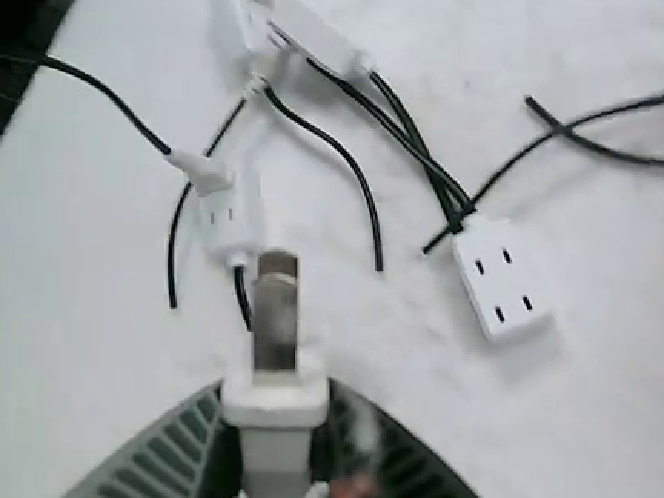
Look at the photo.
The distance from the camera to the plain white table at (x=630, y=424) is 0.284 m.
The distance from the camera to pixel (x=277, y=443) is 0.114 m.
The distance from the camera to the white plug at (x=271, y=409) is 0.110 m.
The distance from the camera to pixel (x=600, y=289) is 0.298 m.
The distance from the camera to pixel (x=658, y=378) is 0.282 m.
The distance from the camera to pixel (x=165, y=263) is 0.409 m.
